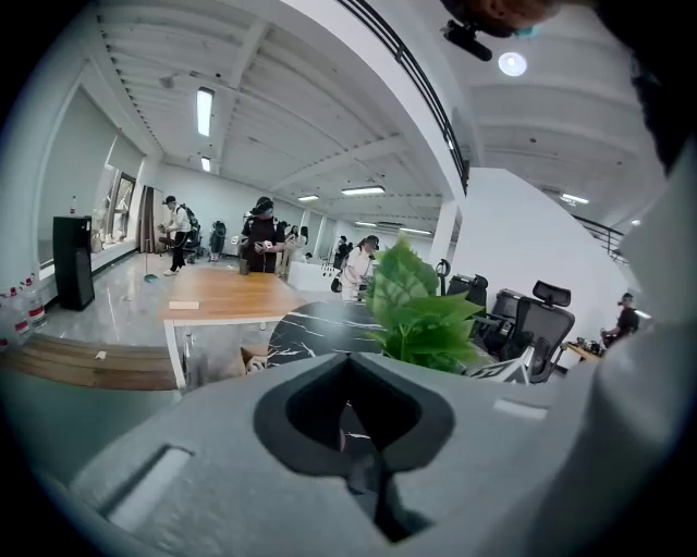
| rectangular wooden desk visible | Yes. |
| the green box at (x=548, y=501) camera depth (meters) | Green box not found. |
